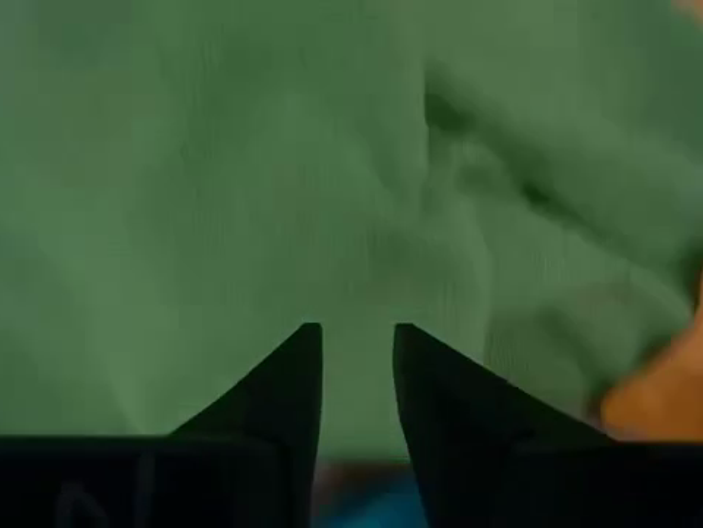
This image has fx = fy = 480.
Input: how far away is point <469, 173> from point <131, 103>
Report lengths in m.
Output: 0.111
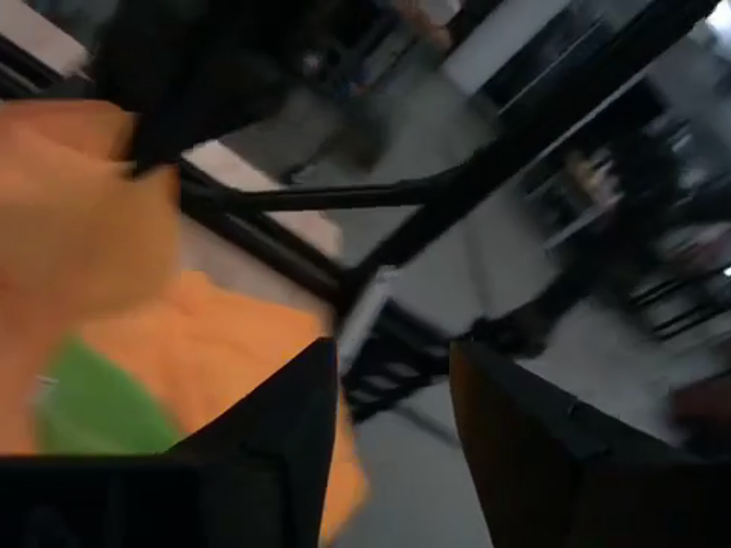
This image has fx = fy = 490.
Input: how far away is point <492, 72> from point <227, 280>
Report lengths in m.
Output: 4.759
